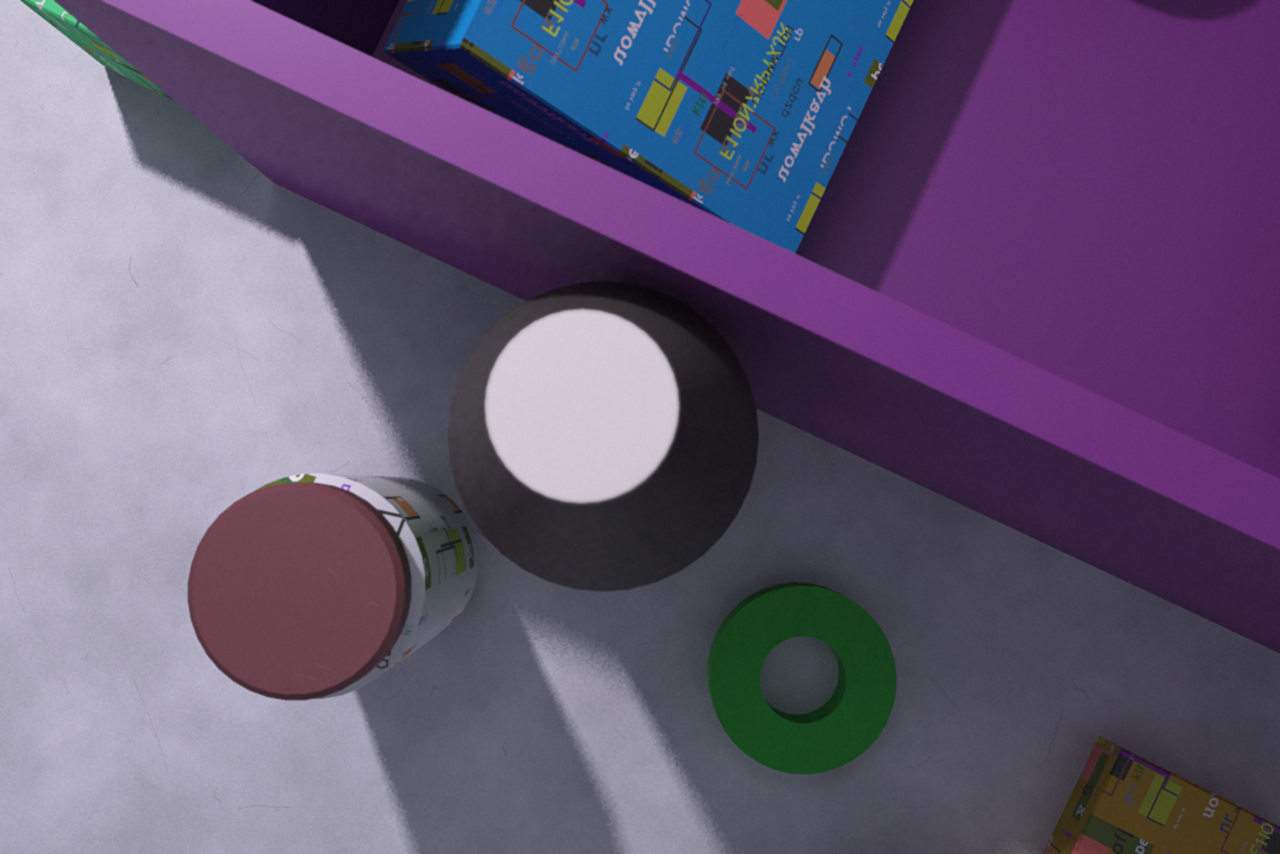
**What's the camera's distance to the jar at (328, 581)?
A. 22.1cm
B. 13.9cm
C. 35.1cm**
C.

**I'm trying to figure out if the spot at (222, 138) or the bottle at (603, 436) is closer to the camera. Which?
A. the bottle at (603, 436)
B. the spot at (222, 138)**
A.

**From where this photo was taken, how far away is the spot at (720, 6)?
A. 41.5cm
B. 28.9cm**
A.

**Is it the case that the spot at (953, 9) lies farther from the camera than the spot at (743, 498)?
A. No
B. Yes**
B.

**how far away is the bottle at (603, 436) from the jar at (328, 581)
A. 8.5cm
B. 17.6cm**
B.

